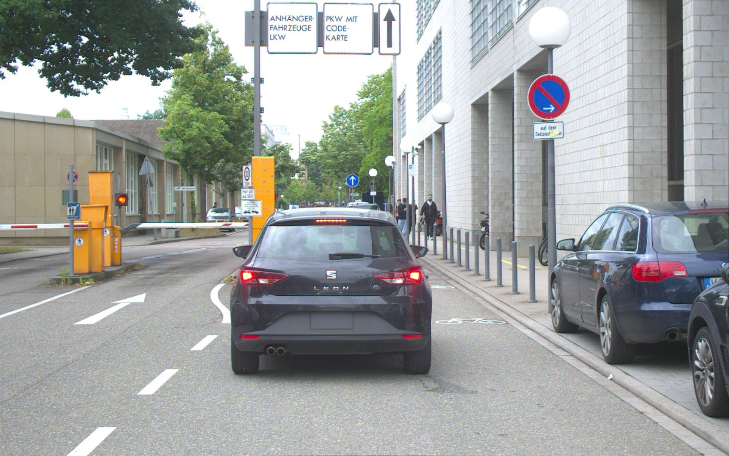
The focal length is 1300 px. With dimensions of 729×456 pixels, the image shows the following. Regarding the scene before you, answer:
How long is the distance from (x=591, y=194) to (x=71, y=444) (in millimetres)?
17662

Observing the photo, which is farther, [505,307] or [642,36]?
[642,36]

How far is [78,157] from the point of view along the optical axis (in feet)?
177

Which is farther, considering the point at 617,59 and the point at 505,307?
the point at 617,59

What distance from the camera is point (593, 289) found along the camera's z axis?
12826 mm

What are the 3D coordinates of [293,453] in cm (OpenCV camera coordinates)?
(-43, 141, 806)

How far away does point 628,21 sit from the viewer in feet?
70.2

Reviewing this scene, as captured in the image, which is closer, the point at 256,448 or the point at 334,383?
the point at 256,448

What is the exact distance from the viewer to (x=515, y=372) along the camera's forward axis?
38.7 feet

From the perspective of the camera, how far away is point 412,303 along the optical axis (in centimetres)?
1051

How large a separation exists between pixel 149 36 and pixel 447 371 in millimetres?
30548

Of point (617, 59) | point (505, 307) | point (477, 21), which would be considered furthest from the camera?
point (477, 21)

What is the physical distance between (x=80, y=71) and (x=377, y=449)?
35387 millimetres

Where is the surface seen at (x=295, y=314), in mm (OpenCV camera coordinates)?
(-532, 713, 10324)

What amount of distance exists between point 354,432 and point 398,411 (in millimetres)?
939

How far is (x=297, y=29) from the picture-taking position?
26.5m

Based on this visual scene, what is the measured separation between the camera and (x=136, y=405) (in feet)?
32.3

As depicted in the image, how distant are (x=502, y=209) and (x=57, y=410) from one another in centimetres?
2965

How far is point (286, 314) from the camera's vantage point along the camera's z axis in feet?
34.0

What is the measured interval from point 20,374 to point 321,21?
16112 millimetres

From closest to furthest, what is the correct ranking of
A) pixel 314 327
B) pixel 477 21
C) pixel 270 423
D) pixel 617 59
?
pixel 270 423 < pixel 314 327 < pixel 617 59 < pixel 477 21

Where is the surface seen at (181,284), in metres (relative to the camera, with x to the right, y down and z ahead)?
(-3.31, 1.11, 23.85)

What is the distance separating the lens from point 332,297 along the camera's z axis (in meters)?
10.4
